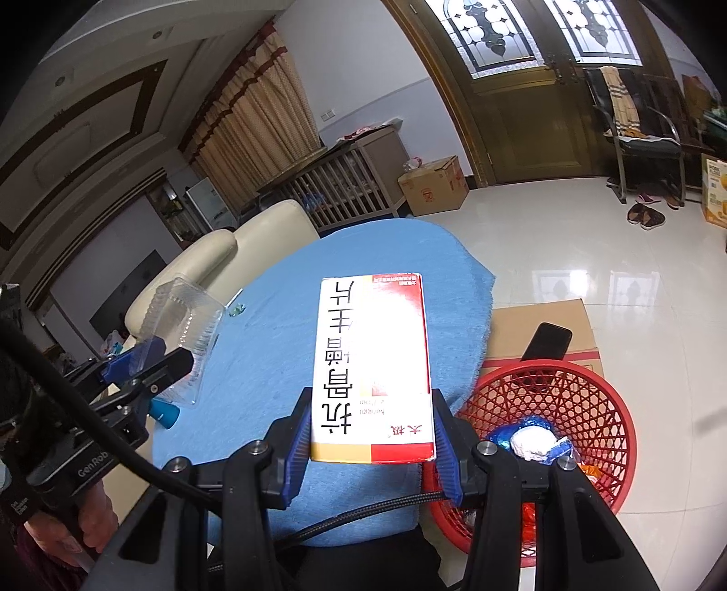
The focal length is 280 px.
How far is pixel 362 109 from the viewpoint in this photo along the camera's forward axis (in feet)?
7.00

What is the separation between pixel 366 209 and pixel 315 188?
0.53 meters

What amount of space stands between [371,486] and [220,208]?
4713 millimetres

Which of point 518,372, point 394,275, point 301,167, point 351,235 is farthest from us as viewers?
point 301,167

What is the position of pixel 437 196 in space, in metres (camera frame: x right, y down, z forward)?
(0.577, -1.020, 2.097)

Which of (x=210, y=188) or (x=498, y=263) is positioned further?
(x=210, y=188)

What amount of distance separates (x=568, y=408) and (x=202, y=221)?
4808mm

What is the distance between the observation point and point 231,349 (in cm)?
62.4

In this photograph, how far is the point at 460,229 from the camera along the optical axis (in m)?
1.83

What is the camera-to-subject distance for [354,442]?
0.10 m

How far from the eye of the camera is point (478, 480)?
0.07m

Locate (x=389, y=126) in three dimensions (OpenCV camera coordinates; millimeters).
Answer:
(202, -1729, 2069)

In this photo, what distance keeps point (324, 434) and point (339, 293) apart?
0.204 feet

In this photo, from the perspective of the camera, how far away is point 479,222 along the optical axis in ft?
5.88

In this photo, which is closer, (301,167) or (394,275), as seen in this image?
(394,275)

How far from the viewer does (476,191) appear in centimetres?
223.5

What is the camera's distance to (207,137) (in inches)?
117.82

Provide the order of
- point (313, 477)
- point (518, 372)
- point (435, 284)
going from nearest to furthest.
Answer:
1. point (313, 477)
2. point (518, 372)
3. point (435, 284)

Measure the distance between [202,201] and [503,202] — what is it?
414.4 cm

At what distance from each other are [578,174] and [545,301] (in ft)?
5.37

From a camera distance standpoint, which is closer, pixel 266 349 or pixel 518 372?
pixel 518 372

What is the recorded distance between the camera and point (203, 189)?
356.7 centimetres

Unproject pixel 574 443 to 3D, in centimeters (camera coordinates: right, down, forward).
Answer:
(29.0, 17.1, 28.6)
